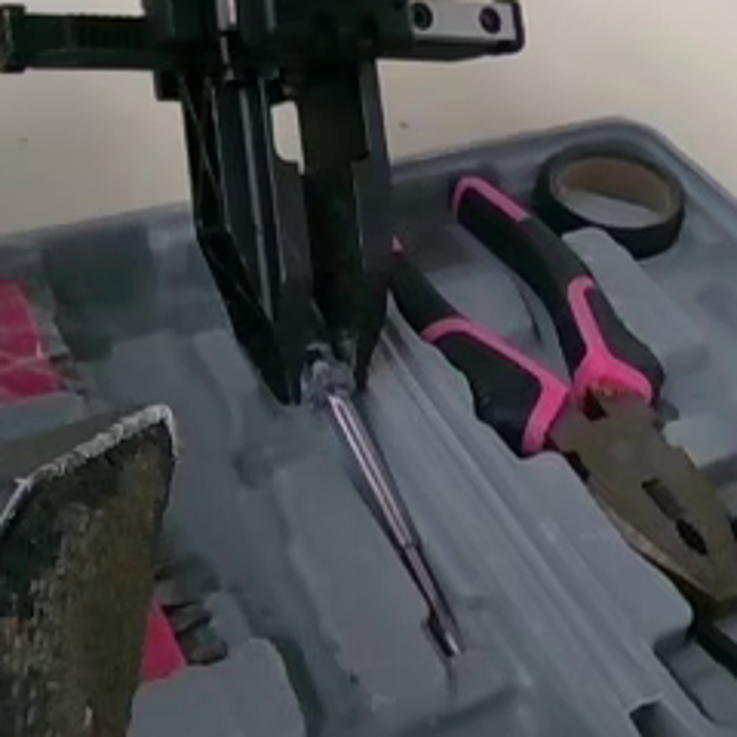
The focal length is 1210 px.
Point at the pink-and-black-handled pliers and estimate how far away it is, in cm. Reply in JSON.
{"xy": [597, 419], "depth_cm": 27.8}
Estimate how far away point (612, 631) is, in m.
0.234
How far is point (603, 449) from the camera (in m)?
0.270
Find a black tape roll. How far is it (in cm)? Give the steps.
Position in the image: (609, 188)
Edge pixels: (538, 172), (683, 220)
Span in pixels = √((683 - 538)² + (220 - 172)²) = 153 px
Real span ≈ 4.3 cm
Depth = focal length × real span / span in pixels = 1210 × 4.3 / 153 = 34.0 cm
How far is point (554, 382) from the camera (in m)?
0.280
